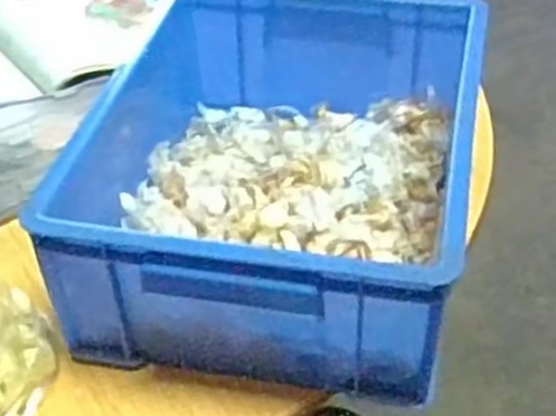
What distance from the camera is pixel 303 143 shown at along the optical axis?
2.564 ft

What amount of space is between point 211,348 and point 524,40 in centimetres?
174.3

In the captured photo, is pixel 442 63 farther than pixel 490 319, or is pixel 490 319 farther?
pixel 490 319

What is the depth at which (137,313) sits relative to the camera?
582mm

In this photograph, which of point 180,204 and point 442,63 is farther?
point 442,63

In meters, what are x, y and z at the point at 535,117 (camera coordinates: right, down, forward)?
(0.560, -0.195, 1.953)

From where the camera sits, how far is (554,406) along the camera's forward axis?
1.23 metres

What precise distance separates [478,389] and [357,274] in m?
0.80

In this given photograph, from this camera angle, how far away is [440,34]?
769 mm

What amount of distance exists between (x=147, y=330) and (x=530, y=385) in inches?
32.18

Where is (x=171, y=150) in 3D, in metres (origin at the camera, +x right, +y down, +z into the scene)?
(-0.088, -0.048, 0.749)

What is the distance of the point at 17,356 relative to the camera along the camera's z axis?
0.59m

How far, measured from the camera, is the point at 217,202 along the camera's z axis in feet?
2.31

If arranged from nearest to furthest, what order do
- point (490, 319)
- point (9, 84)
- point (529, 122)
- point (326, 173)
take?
point (326, 173), point (9, 84), point (490, 319), point (529, 122)

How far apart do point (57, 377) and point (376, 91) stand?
0.38 metres

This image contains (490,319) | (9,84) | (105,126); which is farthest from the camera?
(490,319)

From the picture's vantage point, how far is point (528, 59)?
81.59 inches

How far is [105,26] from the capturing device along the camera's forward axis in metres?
0.95

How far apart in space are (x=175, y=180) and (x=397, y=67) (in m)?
0.23

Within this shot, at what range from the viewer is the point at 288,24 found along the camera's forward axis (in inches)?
31.60

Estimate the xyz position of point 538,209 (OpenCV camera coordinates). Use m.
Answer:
(0.457, 0.003, 1.562)

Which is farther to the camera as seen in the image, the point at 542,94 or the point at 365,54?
the point at 542,94

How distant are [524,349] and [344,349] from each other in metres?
0.81
